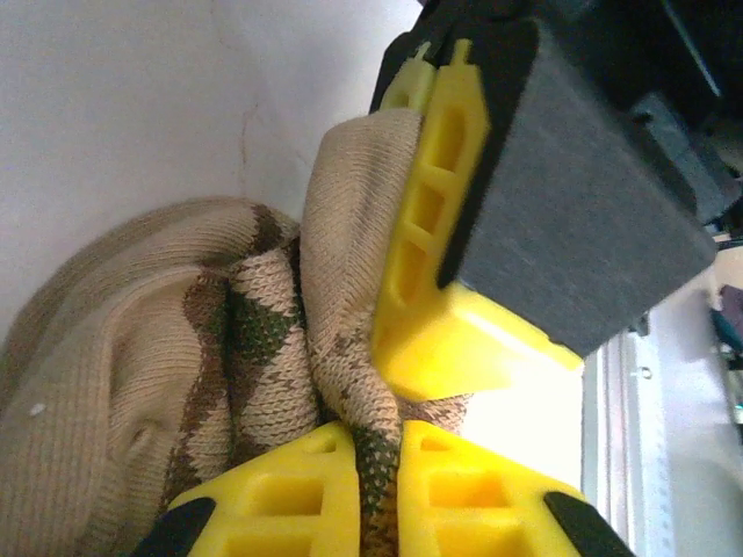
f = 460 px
> What is the separation between the fingertips and the sock @ (174, 348) in cm?
Around 4.5 centimeters.
